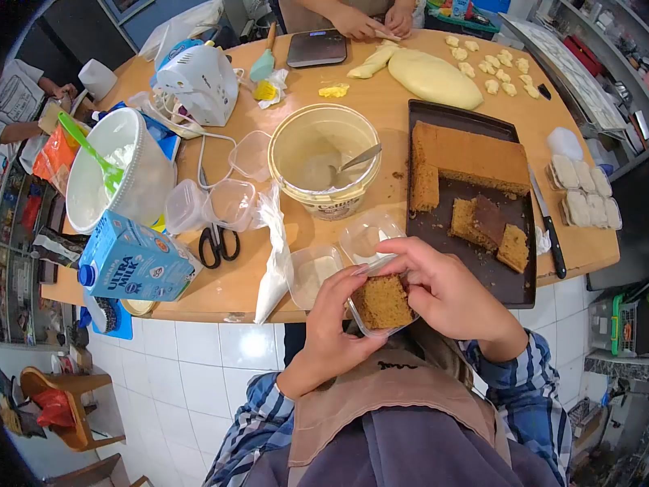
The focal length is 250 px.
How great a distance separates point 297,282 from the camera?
35.7 cm

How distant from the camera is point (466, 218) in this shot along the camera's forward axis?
1.100 ft

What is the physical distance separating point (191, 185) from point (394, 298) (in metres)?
0.344

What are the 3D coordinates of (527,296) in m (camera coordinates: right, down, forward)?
(0.324, 0.085, 0.296)

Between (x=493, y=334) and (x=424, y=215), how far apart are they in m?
0.229

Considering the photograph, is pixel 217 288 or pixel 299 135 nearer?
pixel 299 135

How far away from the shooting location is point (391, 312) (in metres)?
0.244

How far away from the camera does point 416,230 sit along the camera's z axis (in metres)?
0.353

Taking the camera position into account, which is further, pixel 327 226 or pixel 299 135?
pixel 327 226

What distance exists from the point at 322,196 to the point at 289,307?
183 mm

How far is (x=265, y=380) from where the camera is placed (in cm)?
31.9

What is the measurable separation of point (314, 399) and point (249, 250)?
241mm

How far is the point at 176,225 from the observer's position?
0.349 metres

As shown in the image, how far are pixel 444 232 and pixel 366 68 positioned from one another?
0.372 meters

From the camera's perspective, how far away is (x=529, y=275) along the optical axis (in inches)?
12.13

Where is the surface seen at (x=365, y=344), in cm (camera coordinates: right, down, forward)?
(4.2, 10.6, 24.5)

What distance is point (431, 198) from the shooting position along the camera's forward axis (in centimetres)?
32.7

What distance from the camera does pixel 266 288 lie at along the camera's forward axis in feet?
1.081

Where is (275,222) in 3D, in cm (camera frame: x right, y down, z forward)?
(-6.8, -2.8, 33.9)

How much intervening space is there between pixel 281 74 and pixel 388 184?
0.328m
